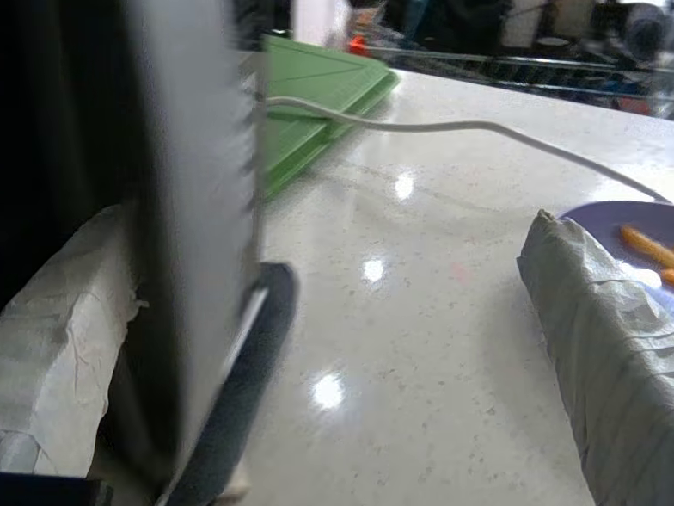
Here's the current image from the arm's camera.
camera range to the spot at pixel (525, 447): 0.271m.
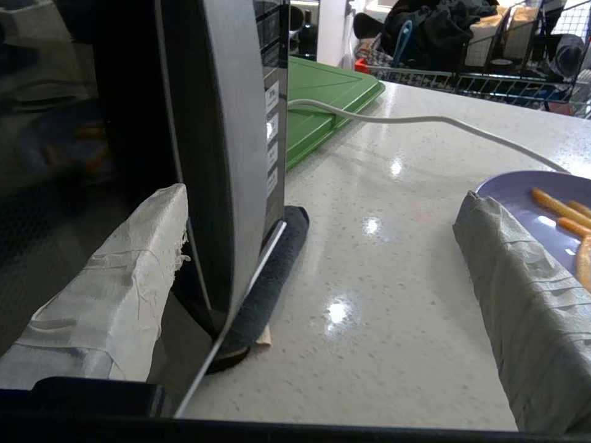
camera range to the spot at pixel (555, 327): 0.080m.
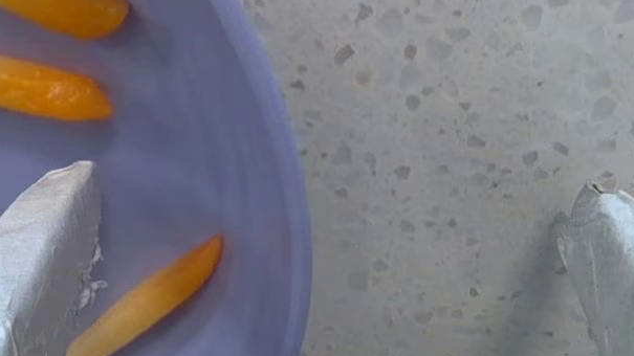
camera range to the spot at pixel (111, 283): 0.144m.
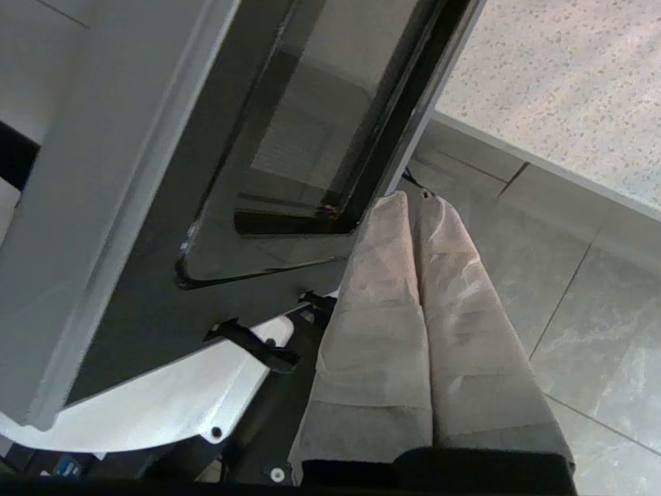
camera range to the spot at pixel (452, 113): 0.362m.
